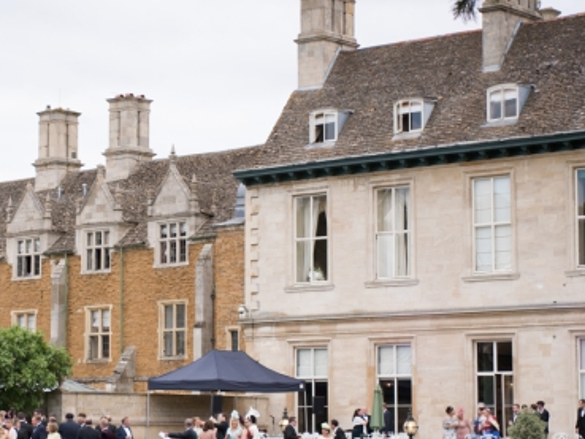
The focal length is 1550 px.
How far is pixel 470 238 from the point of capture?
38.4 m

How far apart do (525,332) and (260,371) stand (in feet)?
22.7

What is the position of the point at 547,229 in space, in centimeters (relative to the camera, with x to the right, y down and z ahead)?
(603, 23, 3725)

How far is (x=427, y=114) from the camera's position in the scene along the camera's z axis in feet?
131

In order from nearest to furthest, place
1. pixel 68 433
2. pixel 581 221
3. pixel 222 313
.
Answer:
pixel 68 433
pixel 581 221
pixel 222 313

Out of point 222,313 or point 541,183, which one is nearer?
point 541,183

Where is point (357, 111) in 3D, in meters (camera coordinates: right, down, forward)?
(1.73, -2.88, 41.71)

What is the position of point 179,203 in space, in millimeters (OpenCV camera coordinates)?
(-3594, -507, 49348)

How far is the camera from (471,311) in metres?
38.1

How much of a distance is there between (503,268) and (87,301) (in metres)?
18.5

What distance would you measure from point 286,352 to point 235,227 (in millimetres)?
7164

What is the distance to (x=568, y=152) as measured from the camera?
37024 mm

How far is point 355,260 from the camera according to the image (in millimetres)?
40215

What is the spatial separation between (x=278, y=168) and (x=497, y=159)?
6243mm

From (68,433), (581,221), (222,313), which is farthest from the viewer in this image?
(222,313)

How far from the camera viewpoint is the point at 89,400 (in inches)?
1675

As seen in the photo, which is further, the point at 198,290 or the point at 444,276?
the point at 198,290

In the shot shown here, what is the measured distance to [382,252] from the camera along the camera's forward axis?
40.0m

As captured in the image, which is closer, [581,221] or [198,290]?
[581,221]

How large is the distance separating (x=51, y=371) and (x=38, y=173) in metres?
12.5

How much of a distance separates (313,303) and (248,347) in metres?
2.53

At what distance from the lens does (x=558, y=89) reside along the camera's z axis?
125 feet

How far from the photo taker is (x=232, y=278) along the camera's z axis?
156 feet
